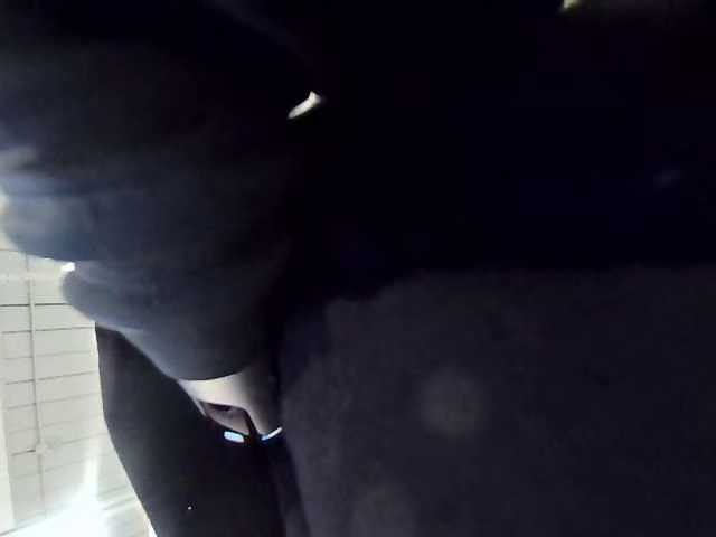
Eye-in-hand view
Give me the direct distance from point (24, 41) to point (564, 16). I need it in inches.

Around 5.6 in.

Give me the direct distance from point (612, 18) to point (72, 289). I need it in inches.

Around 6.8 in.

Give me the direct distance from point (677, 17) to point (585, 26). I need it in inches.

Around 0.9 in.

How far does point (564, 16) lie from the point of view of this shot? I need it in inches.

Around 3.3 in.

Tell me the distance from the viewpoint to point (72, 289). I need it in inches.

Around 4.4 in.

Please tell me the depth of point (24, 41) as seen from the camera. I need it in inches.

Around 3.4 in.

